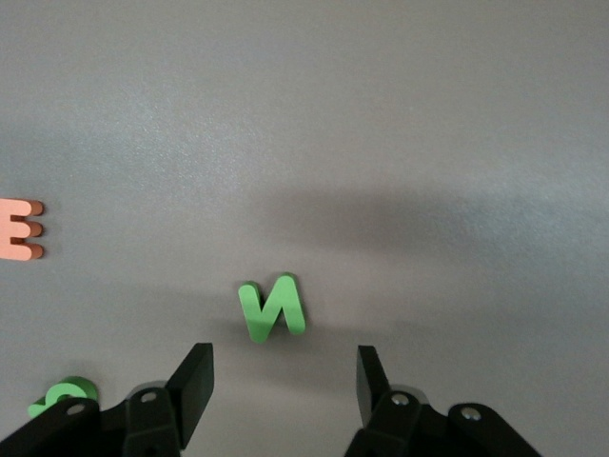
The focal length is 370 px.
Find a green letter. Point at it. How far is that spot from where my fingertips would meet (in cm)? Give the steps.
Where the fingertips would meet: pixel (284, 372), depth ≈ 16.4 cm
Green letter: pixel (261, 319), depth ≈ 19.2 cm
Ahead = object depth − fingertip depth = 19.2 − 16.4 = 2.8 cm
Right of the fingertips ≈ -1.4 cm
Down from the fingertips ≈ -1.7 cm
Distance = √(ahead² + right² + down²) = √(2.8² + (-1.4)² + (-1.7)²) = 3.6 cm
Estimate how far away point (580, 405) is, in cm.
20.1
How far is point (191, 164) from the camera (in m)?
0.19
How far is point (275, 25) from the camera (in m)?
0.18
